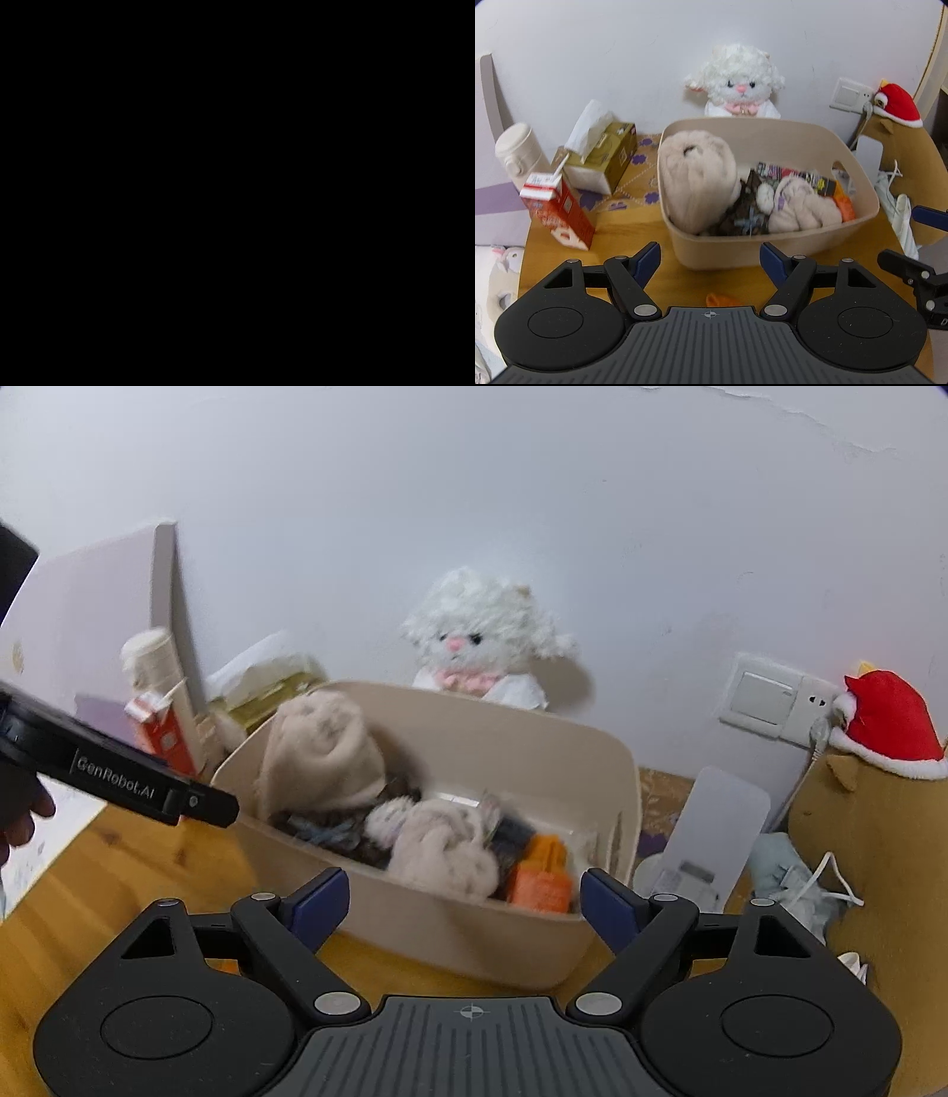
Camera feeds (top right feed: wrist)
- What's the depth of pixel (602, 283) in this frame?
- 8.4 cm
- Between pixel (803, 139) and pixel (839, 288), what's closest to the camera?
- pixel (839, 288)
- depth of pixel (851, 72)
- 34.6 cm
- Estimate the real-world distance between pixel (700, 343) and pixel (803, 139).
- 35.2 cm
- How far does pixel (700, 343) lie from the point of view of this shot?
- 4.8 cm
